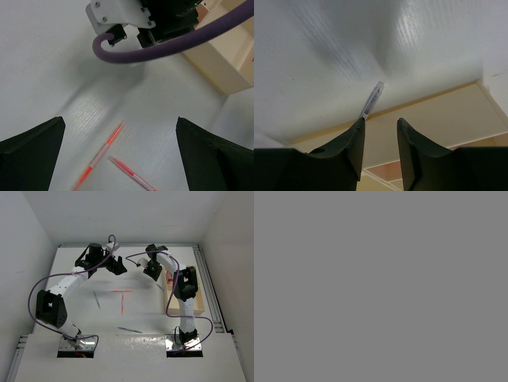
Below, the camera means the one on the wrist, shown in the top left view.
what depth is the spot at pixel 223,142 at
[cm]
Around 9.3 centimeters
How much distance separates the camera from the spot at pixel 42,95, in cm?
Around 34.5 centimeters
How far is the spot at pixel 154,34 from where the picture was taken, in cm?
Around 25.6 centimeters
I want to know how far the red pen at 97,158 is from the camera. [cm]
Around 34.6 centimeters
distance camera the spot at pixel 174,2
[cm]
Around 22.9 centimeters
